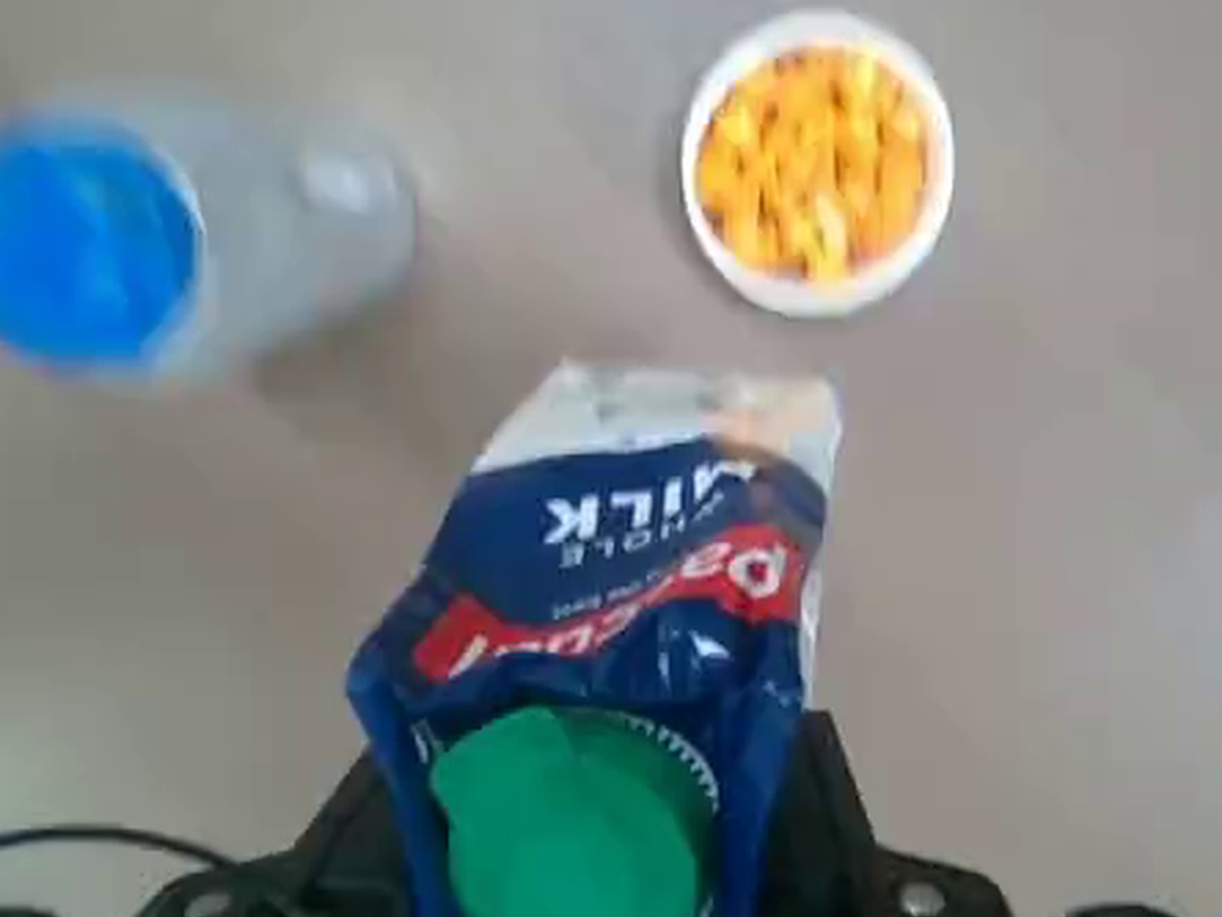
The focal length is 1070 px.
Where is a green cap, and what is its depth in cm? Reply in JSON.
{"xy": [579, 810], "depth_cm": 9.8}
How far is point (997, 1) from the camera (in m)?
0.50
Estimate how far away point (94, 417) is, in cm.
53.3
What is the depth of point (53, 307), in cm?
27.6
